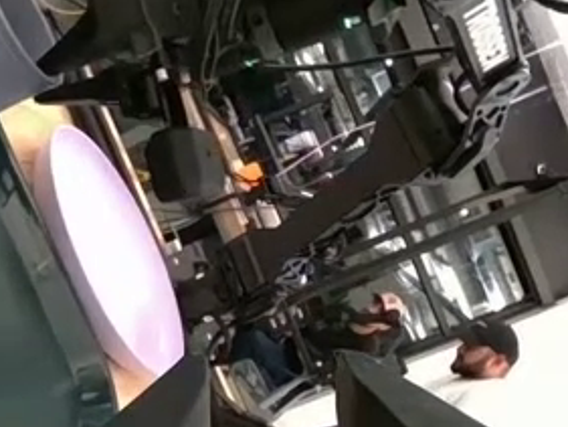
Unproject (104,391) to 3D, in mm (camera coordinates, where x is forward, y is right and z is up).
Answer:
(464, -133, -131)

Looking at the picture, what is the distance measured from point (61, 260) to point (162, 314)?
23.5 centimetres

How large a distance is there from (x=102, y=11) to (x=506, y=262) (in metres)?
4.189

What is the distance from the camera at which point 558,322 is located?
14.149ft

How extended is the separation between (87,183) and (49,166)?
0.139m

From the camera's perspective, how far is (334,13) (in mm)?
342

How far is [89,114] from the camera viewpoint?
0.787m

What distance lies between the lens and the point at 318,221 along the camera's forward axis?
0.677 meters

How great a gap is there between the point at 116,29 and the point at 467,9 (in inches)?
7.20

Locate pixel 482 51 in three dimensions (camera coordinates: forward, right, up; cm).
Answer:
(41.4, 11.7, 9.6)

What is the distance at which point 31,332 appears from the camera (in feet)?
1.406

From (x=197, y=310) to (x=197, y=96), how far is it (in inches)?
17.64

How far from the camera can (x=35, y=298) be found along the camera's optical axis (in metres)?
0.456

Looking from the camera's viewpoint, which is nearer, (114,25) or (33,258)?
(114,25)

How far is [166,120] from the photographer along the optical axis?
0.378 m

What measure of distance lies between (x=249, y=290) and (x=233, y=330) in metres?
0.070

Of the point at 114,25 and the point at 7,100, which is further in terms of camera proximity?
the point at 7,100

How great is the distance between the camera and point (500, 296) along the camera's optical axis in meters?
4.168

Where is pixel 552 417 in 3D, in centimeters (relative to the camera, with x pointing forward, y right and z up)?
(389.1, 156.2, -120.0)

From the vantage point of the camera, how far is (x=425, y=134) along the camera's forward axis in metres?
0.563
